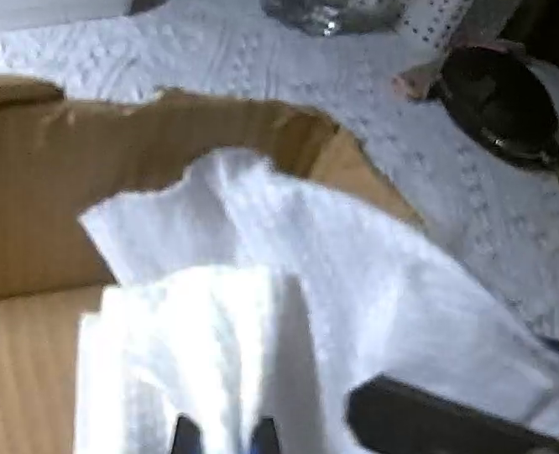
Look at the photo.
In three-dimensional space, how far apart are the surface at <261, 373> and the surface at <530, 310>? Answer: About 182 mm.
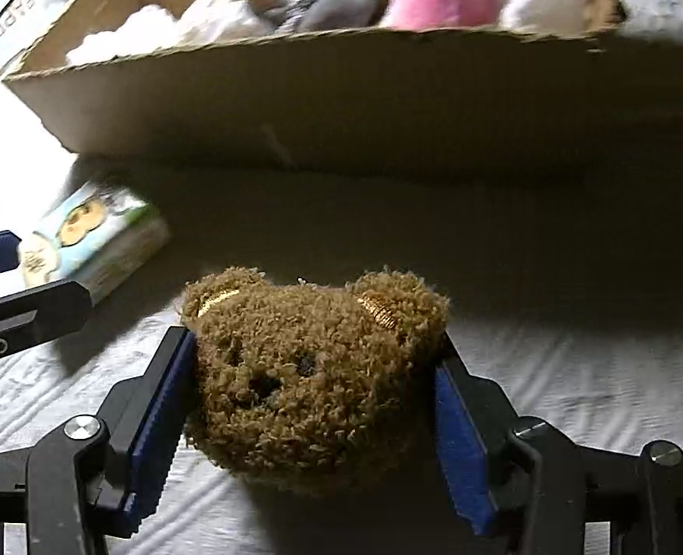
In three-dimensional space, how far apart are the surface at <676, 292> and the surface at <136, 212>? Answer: About 192 mm.
